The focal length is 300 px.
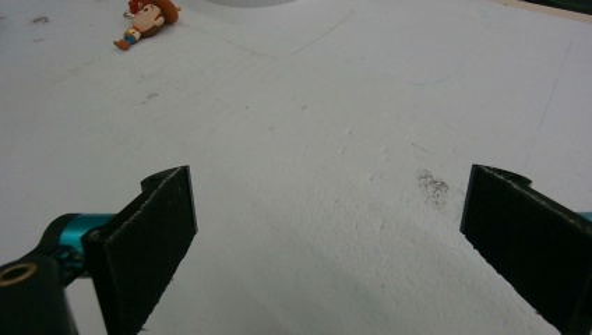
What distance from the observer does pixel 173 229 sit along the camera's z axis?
0.082 m

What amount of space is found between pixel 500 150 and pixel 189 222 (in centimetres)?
19.9

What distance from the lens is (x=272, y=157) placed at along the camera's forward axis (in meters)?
0.200

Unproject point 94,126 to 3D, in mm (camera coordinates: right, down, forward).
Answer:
(-152, -31, 228)

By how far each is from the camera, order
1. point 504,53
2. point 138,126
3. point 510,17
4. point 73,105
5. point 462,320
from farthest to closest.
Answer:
point 510,17 → point 504,53 → point 73,105 → point 138,126 → point 462,320

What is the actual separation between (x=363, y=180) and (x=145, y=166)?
141 millimetres

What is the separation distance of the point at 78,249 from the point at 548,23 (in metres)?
0.419

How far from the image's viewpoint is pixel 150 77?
0.878 ft

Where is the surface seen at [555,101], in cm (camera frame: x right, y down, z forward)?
(19.5, -5.0, 22.7)

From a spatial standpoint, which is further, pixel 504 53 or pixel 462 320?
pixel 504 53

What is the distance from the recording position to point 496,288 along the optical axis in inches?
5.53

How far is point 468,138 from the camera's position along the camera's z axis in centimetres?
20.4

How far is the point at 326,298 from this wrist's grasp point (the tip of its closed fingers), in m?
0.062

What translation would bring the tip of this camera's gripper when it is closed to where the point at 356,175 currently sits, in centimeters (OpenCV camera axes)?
(2.9, -0.1, 7.5)

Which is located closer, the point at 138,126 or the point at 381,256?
the point at 381,256

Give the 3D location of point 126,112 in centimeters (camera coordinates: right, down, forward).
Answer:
(-13.3, -4.3, 23.7)

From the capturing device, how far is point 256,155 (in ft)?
0.661

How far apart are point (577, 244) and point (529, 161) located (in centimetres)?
15.7

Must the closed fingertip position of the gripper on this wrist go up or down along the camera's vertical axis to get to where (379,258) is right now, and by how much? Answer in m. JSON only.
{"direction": "down", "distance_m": 0.040}

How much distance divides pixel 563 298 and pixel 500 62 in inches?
10.27

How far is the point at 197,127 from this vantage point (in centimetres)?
22.2

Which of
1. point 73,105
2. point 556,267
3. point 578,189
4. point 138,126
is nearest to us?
point 556,267

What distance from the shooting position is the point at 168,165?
19.9cm

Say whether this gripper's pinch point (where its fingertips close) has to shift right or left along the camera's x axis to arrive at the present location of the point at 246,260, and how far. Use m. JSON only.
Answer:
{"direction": "left", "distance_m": 0.034}

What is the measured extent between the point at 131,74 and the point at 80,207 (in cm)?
14.3

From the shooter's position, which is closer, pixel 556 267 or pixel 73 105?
pixel 556 267

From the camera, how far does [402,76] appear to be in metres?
0.254
